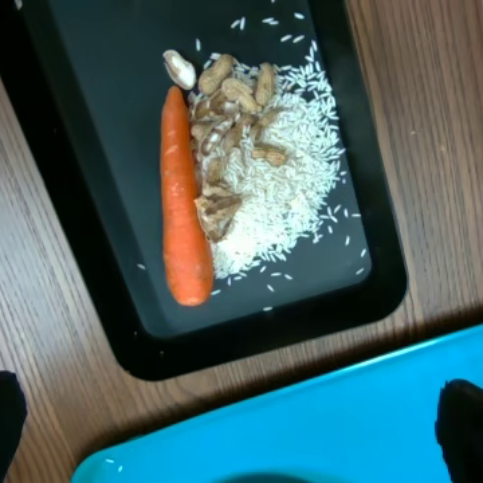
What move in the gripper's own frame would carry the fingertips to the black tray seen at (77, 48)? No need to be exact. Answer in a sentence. The gripper-frame move from the fingertips to the black tray is 96 millimeters left, 62 millimeters up and 221 millimeters forward.
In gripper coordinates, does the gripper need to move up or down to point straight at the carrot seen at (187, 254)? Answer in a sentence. To aim directly at the carrot seen at (187, 254), the end effector must shift, in its own frame, down.
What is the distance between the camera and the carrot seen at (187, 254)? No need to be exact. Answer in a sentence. The range from the camera to the carrot is 268 millimeters.
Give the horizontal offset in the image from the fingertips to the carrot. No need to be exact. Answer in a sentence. Taken left-right from the claw, the carrot is located 28 millimeters left.
